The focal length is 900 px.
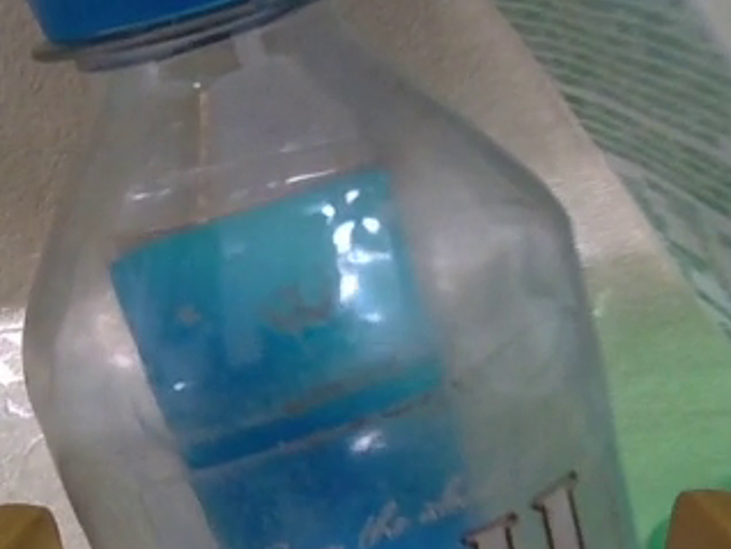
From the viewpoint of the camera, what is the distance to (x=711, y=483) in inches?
6.59

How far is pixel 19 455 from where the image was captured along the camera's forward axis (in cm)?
13.0

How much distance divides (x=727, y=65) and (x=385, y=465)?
0.143ft

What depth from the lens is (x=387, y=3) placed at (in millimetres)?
117

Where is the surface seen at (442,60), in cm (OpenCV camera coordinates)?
(1.1, -2.9, 12.2)

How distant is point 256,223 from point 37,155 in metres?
0.052

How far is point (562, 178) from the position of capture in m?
0.134

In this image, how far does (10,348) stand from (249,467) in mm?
60

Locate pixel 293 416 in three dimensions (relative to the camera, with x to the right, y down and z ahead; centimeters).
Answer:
(-0.6, 1.2, 7.6)

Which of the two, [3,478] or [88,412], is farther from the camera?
[3,478]

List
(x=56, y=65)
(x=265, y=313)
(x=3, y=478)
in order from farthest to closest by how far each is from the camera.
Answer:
(x=3, y=478), (x=56, y=65), (x=265, y=313)

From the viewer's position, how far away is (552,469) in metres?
0.086

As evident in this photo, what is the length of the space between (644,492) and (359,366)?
106 millimetres

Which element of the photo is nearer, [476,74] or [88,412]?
[88,412]

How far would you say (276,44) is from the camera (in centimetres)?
7.9

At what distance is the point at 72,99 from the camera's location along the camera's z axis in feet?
0.366

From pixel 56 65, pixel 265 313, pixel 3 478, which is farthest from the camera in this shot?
pixel 3 478

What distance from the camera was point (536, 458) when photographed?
0.085m

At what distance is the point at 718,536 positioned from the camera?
8.3 cm

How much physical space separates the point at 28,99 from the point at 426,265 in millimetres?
61

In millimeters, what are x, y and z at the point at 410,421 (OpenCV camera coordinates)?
(4, 12, 78)
